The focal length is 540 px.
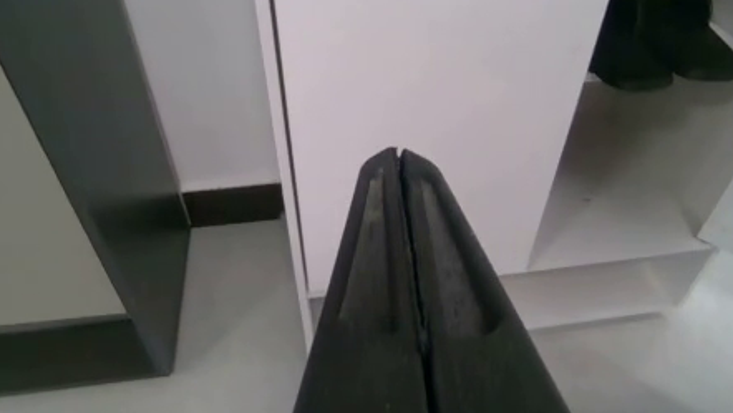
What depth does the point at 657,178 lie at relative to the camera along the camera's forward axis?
2.196 feet

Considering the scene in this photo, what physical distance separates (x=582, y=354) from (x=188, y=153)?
1.848 feet

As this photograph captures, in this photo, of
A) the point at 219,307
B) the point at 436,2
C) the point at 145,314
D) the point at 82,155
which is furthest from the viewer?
the point at 219,307

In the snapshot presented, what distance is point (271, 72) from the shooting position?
14.80 inches

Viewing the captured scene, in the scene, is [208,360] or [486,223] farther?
[208,360]

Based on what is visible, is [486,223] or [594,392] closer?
[486,223]

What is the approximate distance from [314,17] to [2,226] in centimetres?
30.8

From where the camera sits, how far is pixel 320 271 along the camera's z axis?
531 millimetres

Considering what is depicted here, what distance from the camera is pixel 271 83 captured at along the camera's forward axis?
384 millimetres

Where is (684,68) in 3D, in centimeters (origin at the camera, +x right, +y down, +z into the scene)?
(28.3, -12.3, 48.1)

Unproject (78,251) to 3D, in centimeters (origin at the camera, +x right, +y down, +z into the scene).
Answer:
(-25.0, 3.9, 46.4)

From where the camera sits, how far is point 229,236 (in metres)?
0.790

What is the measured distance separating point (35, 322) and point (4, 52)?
294 mm

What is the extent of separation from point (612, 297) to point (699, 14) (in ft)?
1.084

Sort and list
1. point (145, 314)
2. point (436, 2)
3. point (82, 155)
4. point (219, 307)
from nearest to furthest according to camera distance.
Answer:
1. point (436, 2)
2. point (82, 155)
3. point (145, 314)
4. point (219, 307)

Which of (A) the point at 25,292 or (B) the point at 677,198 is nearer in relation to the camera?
(A) the point at 25,292

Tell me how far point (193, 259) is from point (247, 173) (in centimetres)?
14.4

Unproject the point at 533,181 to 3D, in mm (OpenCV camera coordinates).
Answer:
(147, -22, 480)

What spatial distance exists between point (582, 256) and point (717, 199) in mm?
148

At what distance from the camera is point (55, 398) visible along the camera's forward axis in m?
0.602

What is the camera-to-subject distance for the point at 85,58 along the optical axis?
458 mm

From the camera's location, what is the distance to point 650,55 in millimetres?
495

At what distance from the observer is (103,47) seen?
0.505 metres
